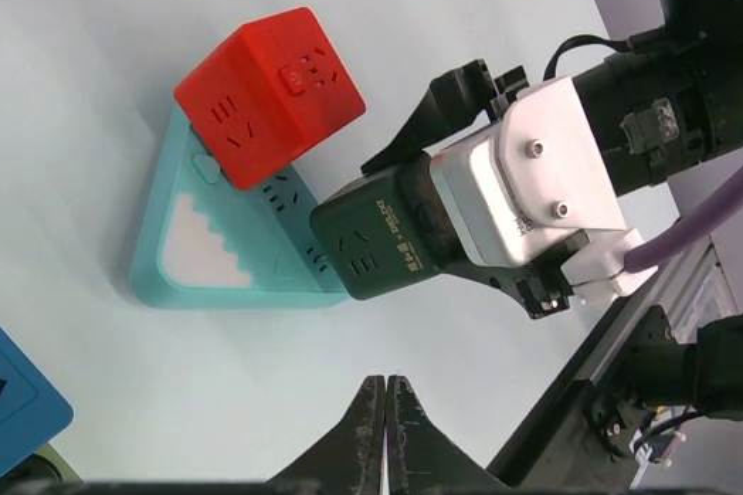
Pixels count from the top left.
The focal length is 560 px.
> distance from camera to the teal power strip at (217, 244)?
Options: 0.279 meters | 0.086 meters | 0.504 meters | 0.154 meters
0.279 meters
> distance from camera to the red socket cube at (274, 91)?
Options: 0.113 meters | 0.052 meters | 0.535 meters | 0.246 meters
0.246 meters
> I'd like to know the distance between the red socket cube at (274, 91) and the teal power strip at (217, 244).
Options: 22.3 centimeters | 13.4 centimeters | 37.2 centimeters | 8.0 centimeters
8.0 centimeters
